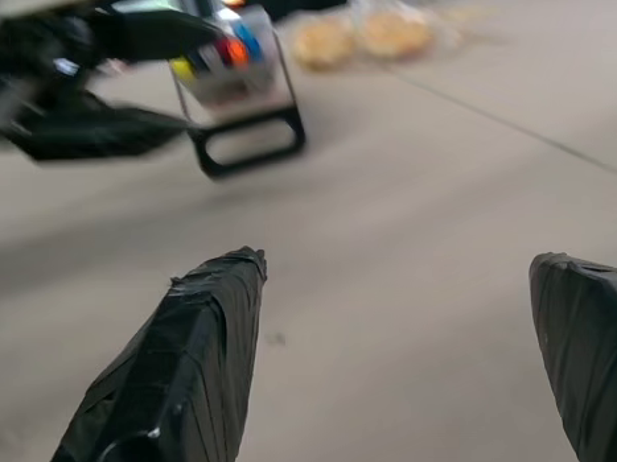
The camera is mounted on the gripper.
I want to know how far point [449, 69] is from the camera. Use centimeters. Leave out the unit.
44.9
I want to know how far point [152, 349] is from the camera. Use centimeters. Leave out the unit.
6.5
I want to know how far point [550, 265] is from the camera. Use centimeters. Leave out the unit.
9.0
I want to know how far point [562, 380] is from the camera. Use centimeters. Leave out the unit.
8.2
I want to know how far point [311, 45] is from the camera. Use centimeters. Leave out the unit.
50.8
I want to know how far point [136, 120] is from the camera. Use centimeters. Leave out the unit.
23.9
